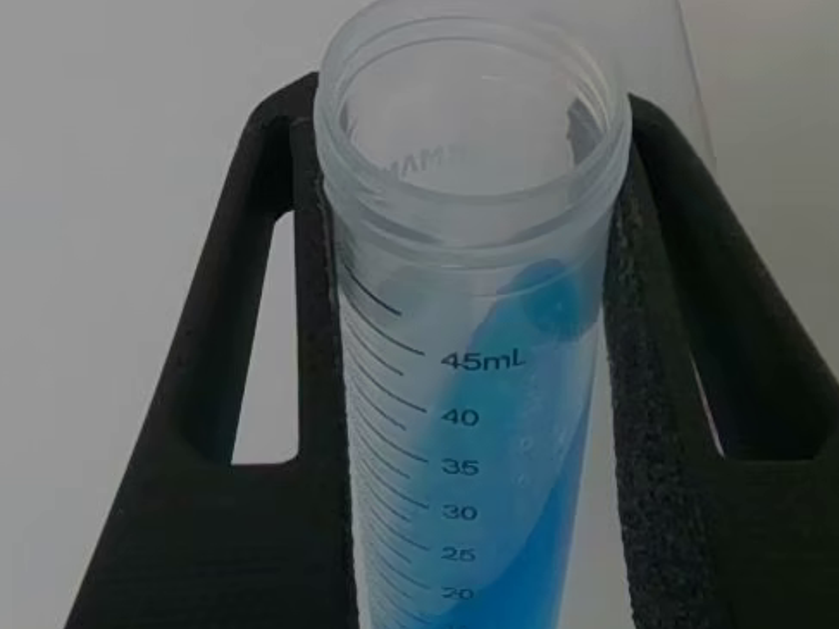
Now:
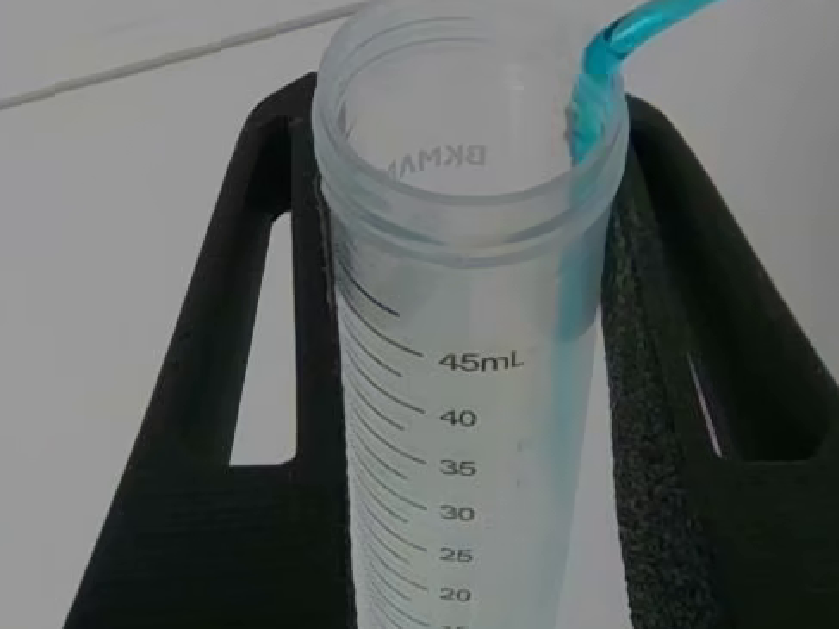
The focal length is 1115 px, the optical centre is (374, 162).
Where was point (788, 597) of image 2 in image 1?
on the gripper
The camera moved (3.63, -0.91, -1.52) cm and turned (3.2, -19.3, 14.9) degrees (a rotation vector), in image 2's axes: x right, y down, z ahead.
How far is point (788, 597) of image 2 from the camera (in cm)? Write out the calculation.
Same point in image 1: it moves with the camera, so can't triangulate
Depth ≈ 6.9 cm
